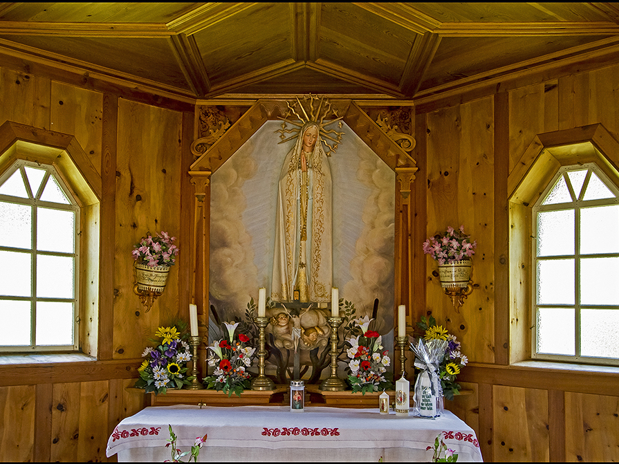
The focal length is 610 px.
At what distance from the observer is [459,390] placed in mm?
4298

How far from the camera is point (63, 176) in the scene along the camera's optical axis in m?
4.46

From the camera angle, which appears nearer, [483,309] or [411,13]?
[411,13]

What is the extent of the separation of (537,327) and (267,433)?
207cm

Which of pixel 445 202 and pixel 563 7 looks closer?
pixel 563 7

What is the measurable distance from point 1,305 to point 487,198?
11.4 feet

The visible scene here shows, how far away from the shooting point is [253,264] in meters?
4.75

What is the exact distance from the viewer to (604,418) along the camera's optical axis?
378 centimetres

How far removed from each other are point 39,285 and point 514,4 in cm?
361

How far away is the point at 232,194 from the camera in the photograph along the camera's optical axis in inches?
189

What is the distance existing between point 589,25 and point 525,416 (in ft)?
8.28

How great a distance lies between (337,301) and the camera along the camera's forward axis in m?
4.42

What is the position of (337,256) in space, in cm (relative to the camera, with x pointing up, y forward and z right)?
(-19, 476, 22)

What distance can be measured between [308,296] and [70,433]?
6.22ft

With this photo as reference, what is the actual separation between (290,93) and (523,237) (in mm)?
2110

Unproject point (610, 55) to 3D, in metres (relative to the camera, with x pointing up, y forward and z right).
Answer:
(1.12, 3.92, 1.92)

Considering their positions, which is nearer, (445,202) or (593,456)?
(593,456)

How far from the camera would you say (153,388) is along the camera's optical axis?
4253 mm

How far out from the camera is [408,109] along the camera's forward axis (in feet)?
16.0

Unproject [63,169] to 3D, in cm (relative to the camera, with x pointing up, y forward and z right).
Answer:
(46, 444, -179)

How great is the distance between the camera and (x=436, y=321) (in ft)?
15.1
